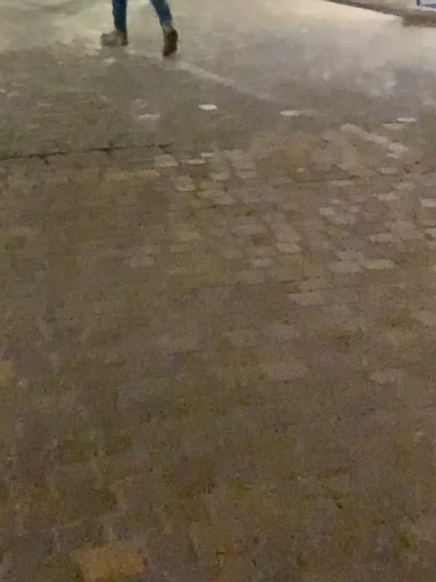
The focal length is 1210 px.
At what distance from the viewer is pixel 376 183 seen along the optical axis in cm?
461

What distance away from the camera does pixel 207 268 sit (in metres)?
3.75

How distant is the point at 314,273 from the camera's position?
373 centimetres

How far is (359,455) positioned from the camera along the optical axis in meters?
2.71

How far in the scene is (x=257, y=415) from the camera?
287 cm

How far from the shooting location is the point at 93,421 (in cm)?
282

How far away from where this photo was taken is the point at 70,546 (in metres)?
2.37
